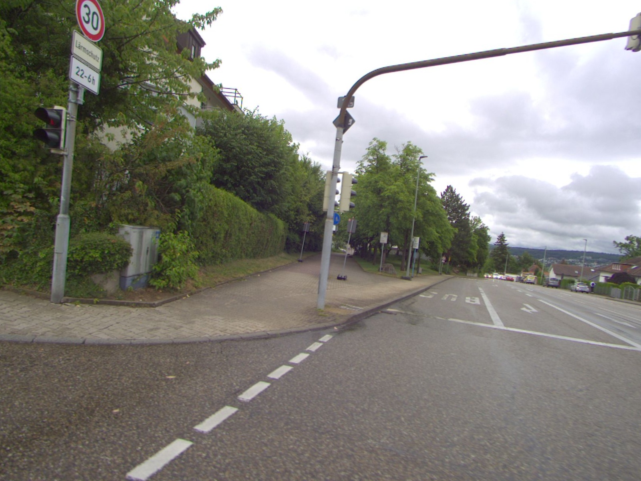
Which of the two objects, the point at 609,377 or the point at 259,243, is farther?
the point at 259,243

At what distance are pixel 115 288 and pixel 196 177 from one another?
3.61 metres

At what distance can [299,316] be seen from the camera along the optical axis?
7999 mm

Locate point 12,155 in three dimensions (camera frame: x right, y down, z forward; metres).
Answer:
(-5.22, -1.38, 6.76)

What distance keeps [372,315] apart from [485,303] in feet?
32.6

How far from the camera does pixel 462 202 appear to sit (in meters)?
70.5

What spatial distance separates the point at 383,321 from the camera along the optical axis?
30.9 feet

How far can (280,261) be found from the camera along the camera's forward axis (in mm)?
25261

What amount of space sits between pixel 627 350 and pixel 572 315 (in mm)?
8162

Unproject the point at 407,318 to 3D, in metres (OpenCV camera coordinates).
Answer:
(2.30, 1.98, 10.36)

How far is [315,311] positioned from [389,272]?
68.2 ft

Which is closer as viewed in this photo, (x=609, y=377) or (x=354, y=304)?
(x=609, y=377)

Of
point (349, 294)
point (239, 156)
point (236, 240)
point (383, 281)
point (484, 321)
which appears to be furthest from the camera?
point (383, 281)

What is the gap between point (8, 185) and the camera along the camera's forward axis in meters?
6.61

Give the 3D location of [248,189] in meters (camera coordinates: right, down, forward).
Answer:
(-3.34, -2.28, 18.50)

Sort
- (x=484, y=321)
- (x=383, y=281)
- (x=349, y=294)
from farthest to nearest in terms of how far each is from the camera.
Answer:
(x=383, y=281)
(x=349, y=294)
(x=484, y=321)

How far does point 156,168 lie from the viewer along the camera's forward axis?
9.03 m

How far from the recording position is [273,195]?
65.1ft

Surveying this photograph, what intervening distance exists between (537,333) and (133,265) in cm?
963

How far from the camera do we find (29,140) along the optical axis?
22.6 feet

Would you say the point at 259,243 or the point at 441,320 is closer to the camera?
the point at 441,320

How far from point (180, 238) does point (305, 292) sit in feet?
16.7

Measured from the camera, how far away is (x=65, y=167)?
6.99m
